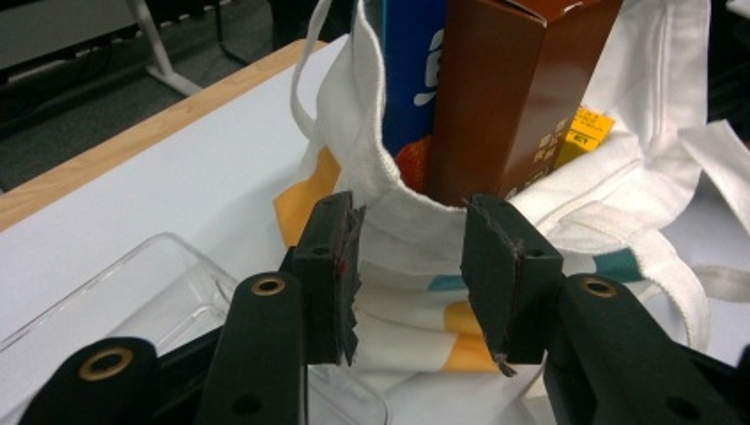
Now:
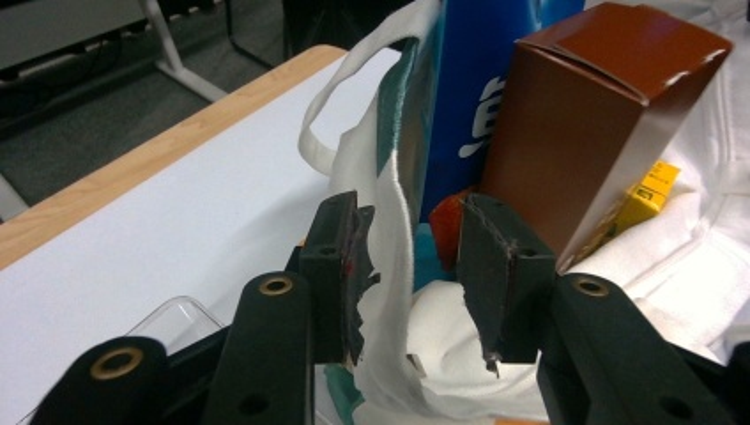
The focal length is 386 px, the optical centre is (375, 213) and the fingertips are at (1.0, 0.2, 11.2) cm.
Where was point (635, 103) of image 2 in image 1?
[539, 26]
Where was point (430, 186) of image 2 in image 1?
[391, 132]
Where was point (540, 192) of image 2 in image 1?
[483, 129]
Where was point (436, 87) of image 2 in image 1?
[384, 32]
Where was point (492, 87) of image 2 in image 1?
[439, 38]
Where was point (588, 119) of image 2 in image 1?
[511, 53]
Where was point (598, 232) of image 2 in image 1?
[537, 169]
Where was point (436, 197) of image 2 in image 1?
[397, 144]
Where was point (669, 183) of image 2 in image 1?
[603, 130]
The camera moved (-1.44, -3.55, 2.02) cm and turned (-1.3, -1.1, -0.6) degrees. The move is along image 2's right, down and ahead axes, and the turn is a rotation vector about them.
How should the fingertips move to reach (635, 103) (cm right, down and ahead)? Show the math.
Same point in image 1: (539, 26)
Lens distortion: small
Without the rotation = (539, 26) rotated by (1.3, 1.1, 0.6) degrees = (552, 15)
Disparity in y = 15 - 103 = -88 px
Pixels from centre = 15 - 213 = -198 px
Depth = (focal length × move down - pixels from centre × move ahead) / disparity = (386 × (-3.55) - (-198) × 2.02) / (-88) = (-1370.3 - (-399.96)) / (-88) = -970.34 / (-88) = 11.0 cm
Right of the camera = (x - centre x) × depth / focal length = (635 - 375) × 11.0 / 386 = 7.4 cm
Down from the camera = (y - centre y) × depth / focal length = (103 - 213) × 11.0 / 386 = -3.1 cm
Offset = (right, down, depth) - fingertips = (7.4, -3.1, 11.0) - (1.0, 0.2, 11.2) = (6.4, -3.3, -0.2) cm
Between the fingers? no
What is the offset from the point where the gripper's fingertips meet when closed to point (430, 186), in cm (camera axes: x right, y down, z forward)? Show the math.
Same point in image 1: (391, 132)
Lens distortion: small
Without the rotation = (391, 132) rotated by (1.3, 1.1, 0.6) degrees = (399, 123)
Disparity in y = 123 - 186 = -63 px
Pixels from centre = 123 - 213 = -90 px
Depth = (focal length × move down - pixels from centre × move ahead) / disparity = (386 × (-3.55) - (-90) × 2.02) / (-63) = (-1370.3 - (-181.8)) / (-63) = -1188.5 / (-63) = 18.9 cm
Right of the camera = (x - centre x) × depth / focal length = (430 - 375) × 18.9 / 386 = 2.7 cm
Down from the camera = (y - centre y) × depth / focal length = (186 - 213) × 18.9 / 386 = -1.3 cm
Offset = (right, down, depth) - fingertips = (2.7, -1.3, 18.9) - (1.0, 0.2, 11.2) = (1.7, -1.5, 7.7) cm
Between the fingers? no
